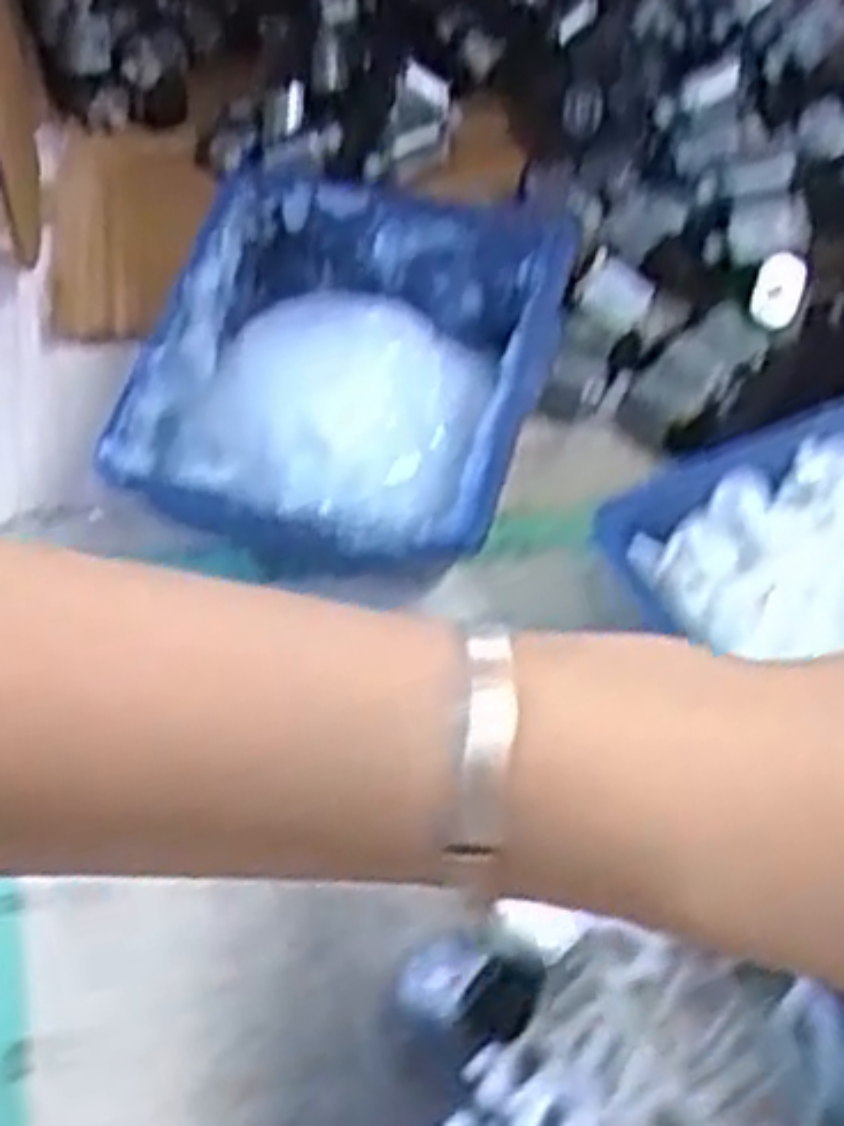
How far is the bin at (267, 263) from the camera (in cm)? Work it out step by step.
Edges: (428, 199), (288, 569)
Actual size ≈ 11.4 cm
Size in the image = √((428 - 288)² + (569 - 199)²) = 396 px
Focal length ≈ 1540 px
Distance from the camera = focal length · actual size / size in the image = 1540 · 11.4 / 396 = 44.3 cm
